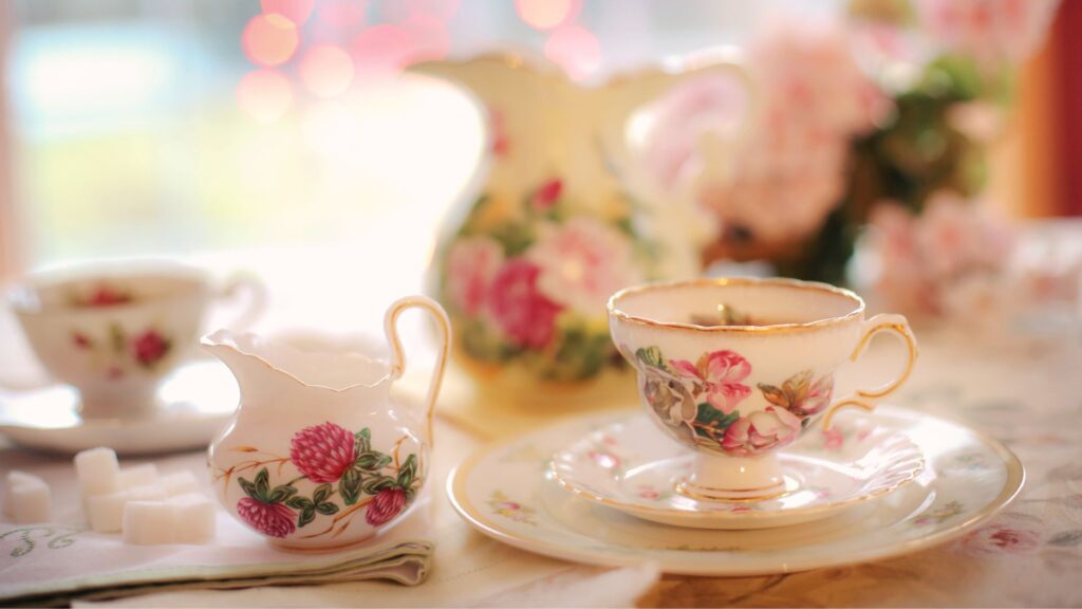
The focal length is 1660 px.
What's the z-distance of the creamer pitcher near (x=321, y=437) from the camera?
about 61.1 centimeters
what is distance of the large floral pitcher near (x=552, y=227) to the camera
about 81.9 centimeters
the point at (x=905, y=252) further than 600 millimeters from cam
yes
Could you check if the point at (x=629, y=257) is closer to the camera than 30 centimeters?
no
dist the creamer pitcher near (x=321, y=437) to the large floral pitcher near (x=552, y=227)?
about 24.1 centimeters
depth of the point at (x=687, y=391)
about 63.3 centimeters
